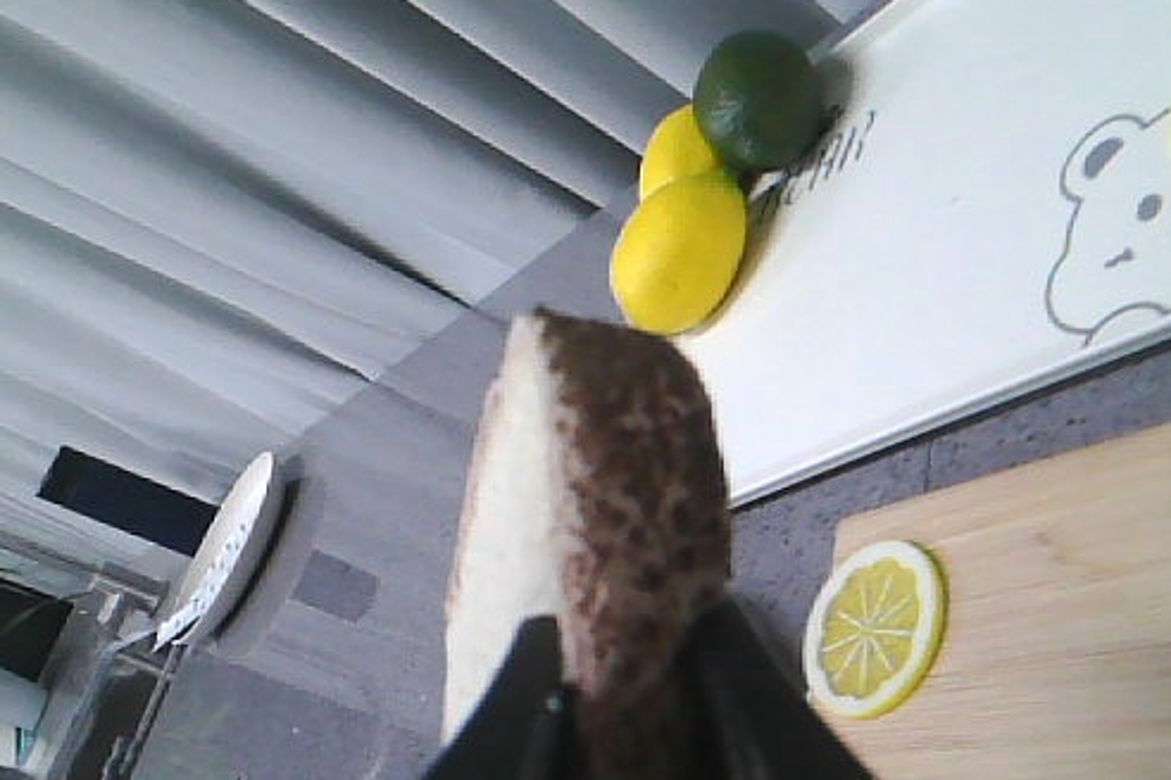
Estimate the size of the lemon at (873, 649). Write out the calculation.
Real size ≈ 5.7 cm
Edge pixels: (873, 545), (873, 714)
Size in the image = 714 − 545 = 169 px
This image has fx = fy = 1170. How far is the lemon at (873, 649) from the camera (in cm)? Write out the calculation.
Depth = focal length × real size ÷ size in the image = 1170 × 5.7 ÷ 169 = 39.5 cm
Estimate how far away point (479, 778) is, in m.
0.08
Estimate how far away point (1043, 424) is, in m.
0.38
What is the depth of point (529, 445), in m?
0.12
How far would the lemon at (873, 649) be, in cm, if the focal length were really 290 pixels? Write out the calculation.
Depth = focal length × real size ÷ size in the image = 290 × 5.7 ÷ 169 = 9.8 cm
